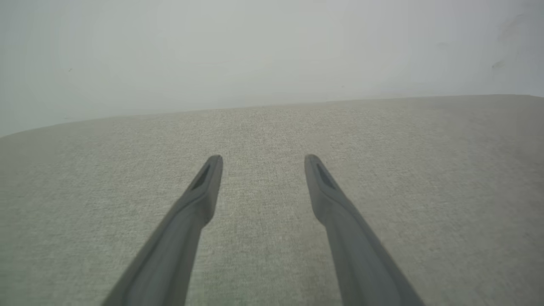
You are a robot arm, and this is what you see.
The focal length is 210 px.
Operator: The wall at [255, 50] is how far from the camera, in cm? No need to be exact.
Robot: 45 cm.
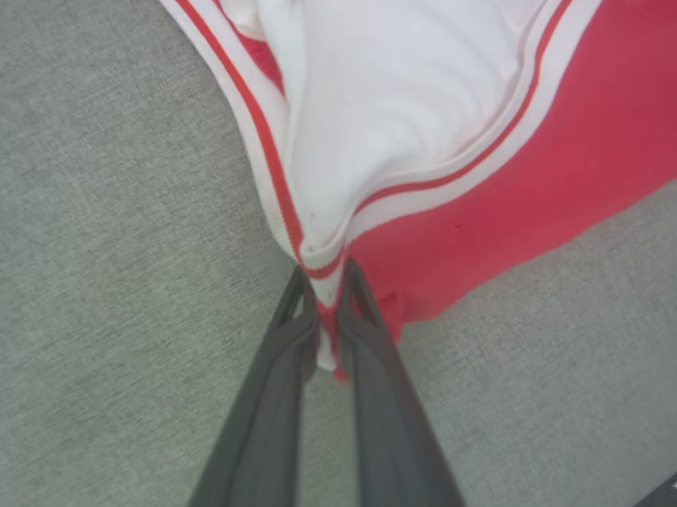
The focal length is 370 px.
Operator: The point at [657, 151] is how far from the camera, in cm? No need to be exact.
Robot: 15 cm.
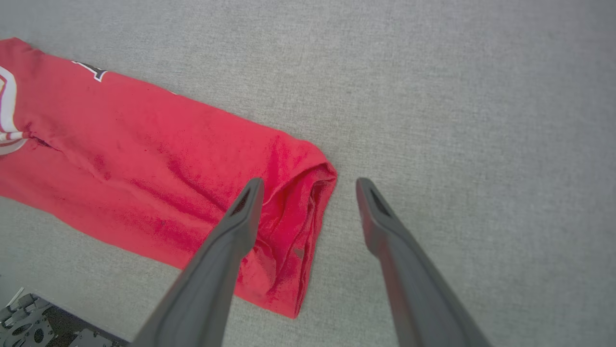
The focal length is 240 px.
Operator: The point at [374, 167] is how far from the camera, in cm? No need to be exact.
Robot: 17 cm.
